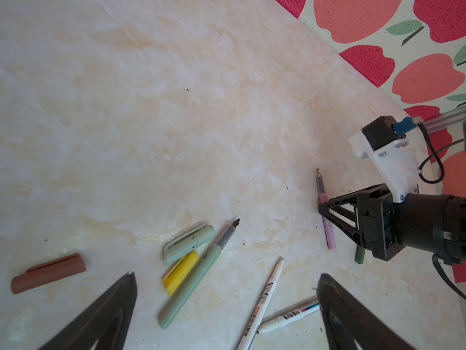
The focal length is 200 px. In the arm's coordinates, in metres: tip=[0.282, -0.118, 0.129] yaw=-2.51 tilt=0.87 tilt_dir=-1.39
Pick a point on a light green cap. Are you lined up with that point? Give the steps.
Light green cap: at (190, 242)
Spot straight below the gripper: (171, 260)
Gap right in the image ~ 0.018 m
Gap up in the image ~ 0.014 m
Image right, in the arm's axes = (cos(yaw), sin(yaw)) = (cos(-2.51), sin(-2.51)) = (-0.807, -0.590)
Image up, in the arm's axes = (-sin(yaw), cos(yaw)) = (0.590, -0.807)
Move = gap right * image right + gap up * image up = 0.018 * (-0.807, -0.590) + 0.014 * (0.590, -0.807) = (-0.006, -0.022) m
Goal = tip + move = (0.282, -0.118) + (-0.006, -0.022) = (0.276, -0.140) m
Distance to move = sqrt((-0.006)**2 + (-0.022)**2) = 0.023 m
Lined up (within 0.02 m)? 0.023 >= 0.02, so no
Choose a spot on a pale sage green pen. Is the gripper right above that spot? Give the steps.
Pale sage green pen: at (196, 279)
Spot straight below the gripper: (171, 260)
Gap right in the image ~ 0.026 m
Gap up in the image ~ -0.018 m
Image right, in the arm's axes = (cos(yaw), sin(yaw)) = (cos(-2.51), sin(-2.51)) = (-0.807, -0.590)
Image up, in the arm's axes = (-sin(yaw), cos(yaw)) = (0.590, -0.807)
Move = gap right * image right + gap up * image up = 0.026 * (-0.807, -0.590) + (-0.018) * (0.590, -0.807) = (-0.032, -0.001) m
Goal = tip + move = (0.282, -0.118) + (-0.032, -0.001) = (0.250, -0.119) m
Distance to move = sqrt((-0.032)**2 + (-0.001)**2) = 0.032 m
Lined up (within 0.02 m)? 0.032 >= 0.02, so no
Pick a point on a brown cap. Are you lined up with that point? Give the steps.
Brown cap: at (47, 273)
Spot straight below the gripper: (171, 260)
Gap right in the image ~ -0.090 m
Gap up in the image ~ -0.004 m
Image right, in the arm's axes = (cos(yaw), sin(yaw)) = (cos(-2.51), sin(-2.51)) = (-0.807, -0.590)
Image up, in the arm's axes = (-sin(yaw), cos(yaw)) = (0.590, -0.807)
Move = gap right * image right + gap up * image up = -0.090 * (-0.807, -0.590) + (-0.004) * (0.590, -0.807) = (0.070, 0.056) m
Goal = tip + move = (0.282, -0.118) + (0.070, 0.056) = (0.352, -0.062) m
Distance to move = sqrt(0.070**2 + 0.056**2) = 0.090 m
Lined up (within 0.02 m)? 0.090 >= 0.02, so no
